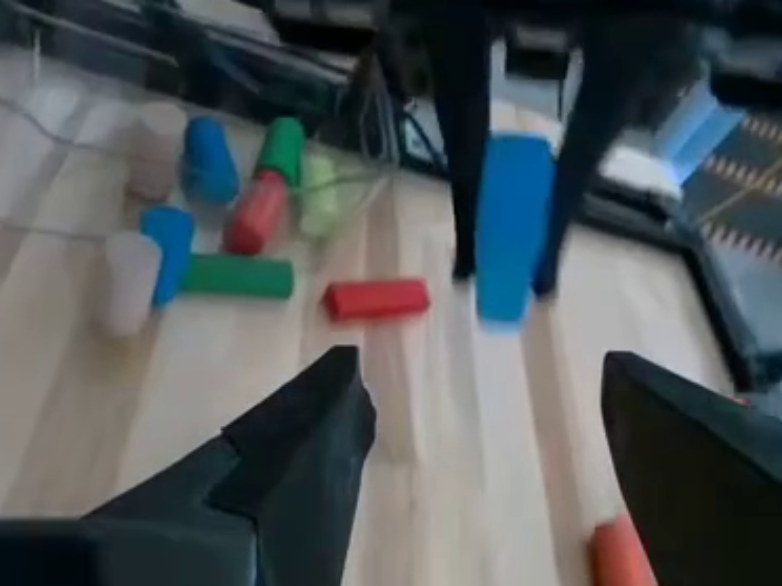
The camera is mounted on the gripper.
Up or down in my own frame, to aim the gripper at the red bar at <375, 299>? To aim directly at the red bar at <375, 299>, the end effector must shift, in its own frame, down.
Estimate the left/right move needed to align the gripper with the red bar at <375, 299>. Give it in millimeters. Around 46 millimeters left.
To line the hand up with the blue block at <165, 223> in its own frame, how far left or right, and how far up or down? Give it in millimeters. The in-plane displacement from the gripper axis to the blue block at <165, 223> amounts to 159 millimeters left and 61 millimeters down.
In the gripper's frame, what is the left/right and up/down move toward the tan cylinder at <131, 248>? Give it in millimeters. It's 170 millimeters left and 68 millimeters down in the gripper's frame.
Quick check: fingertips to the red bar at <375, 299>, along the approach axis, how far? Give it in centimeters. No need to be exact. Something like 35 centimeters.
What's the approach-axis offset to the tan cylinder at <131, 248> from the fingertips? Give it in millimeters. 252 millimeters from the fingertips.
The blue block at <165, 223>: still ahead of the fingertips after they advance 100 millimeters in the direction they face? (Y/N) Y
